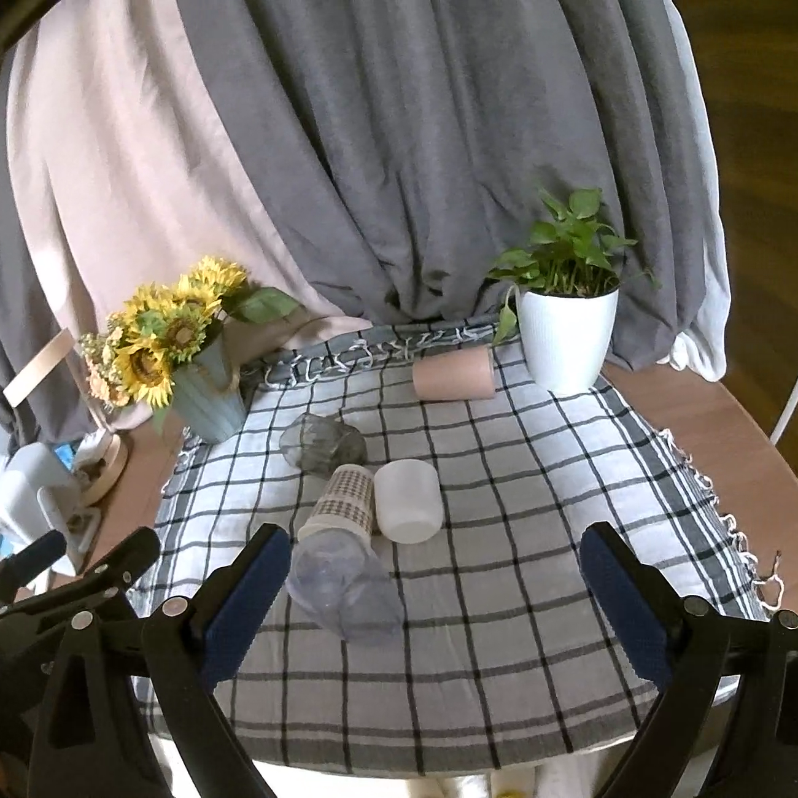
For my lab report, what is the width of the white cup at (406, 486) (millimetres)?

64

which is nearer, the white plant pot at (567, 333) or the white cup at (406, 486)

white cup

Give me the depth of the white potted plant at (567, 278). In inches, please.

17.4

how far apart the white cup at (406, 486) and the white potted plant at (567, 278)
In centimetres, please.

32.8

